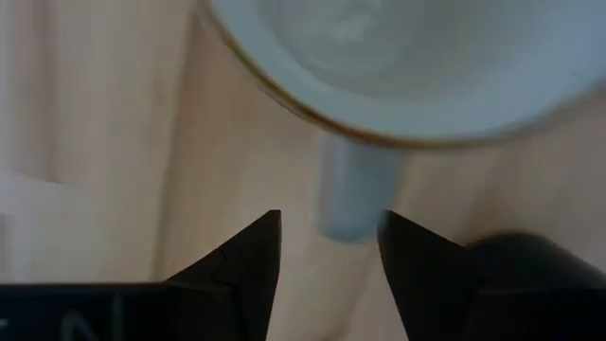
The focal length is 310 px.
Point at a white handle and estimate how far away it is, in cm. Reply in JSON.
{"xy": [358, 189], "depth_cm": 18.9}
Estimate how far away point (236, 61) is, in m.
0.17
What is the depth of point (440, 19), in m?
0.16
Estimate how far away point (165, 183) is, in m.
0.19
